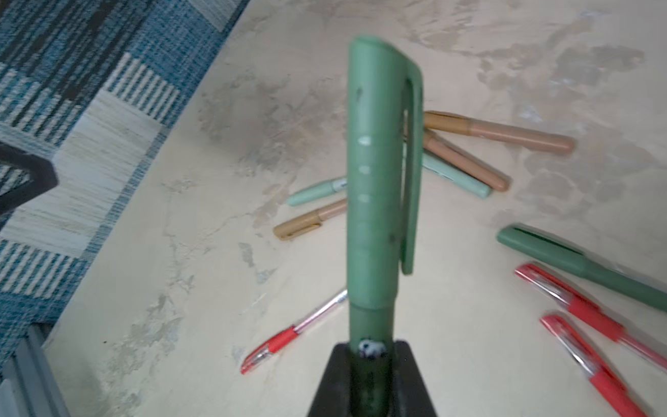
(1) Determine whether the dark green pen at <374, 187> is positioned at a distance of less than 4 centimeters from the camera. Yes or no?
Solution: No.
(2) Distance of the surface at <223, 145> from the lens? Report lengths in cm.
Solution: 51.6 centimeters.
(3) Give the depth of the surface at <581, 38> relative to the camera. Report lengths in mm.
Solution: 262 millimeters.
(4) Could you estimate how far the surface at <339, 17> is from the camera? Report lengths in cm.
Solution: 46.9 centimeters.
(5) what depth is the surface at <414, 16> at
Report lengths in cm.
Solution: 38.6 centimeters.
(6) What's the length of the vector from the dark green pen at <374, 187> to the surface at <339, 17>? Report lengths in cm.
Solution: 46.8 centimeters.
